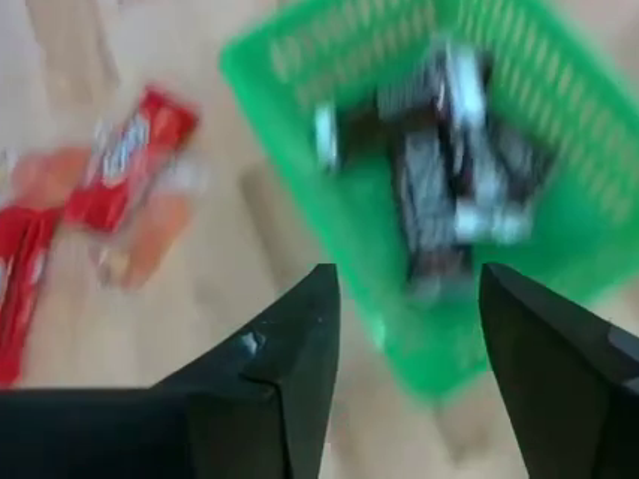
I can touch the red candy @ column 157, row 129 with my fingertips by moving 4.6 inches to the left, 0.3 inches up and 5.5 inches forward.
Relative to the end effector, the green bin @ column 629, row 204 falls on the right.
In the gripper's forward direction, the gap from the tips to the green bin measures 2.9 inches.
